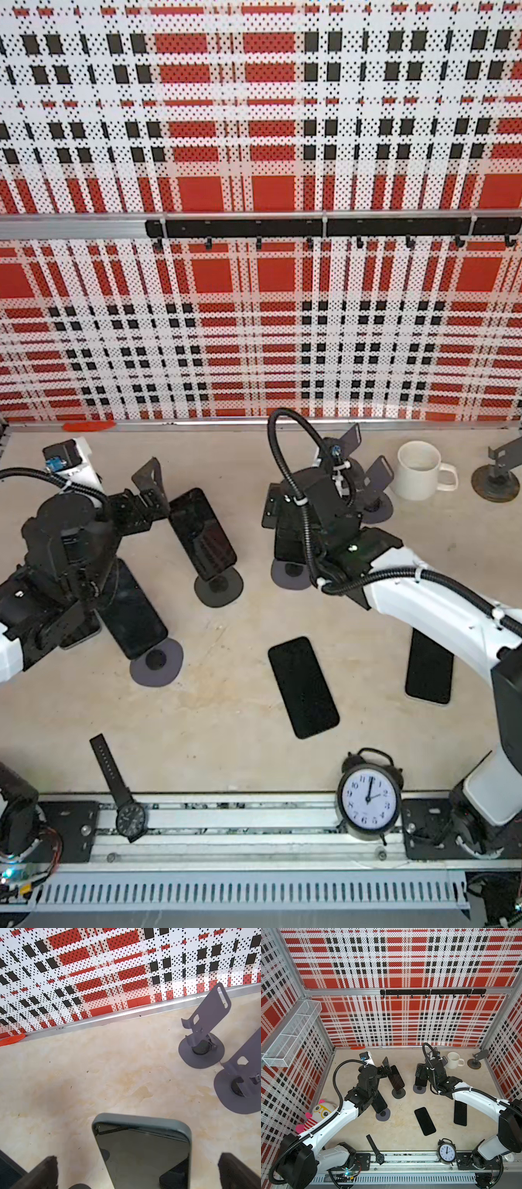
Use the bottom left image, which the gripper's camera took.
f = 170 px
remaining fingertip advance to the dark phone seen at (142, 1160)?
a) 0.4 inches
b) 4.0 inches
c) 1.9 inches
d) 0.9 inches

d) 0.9 inches

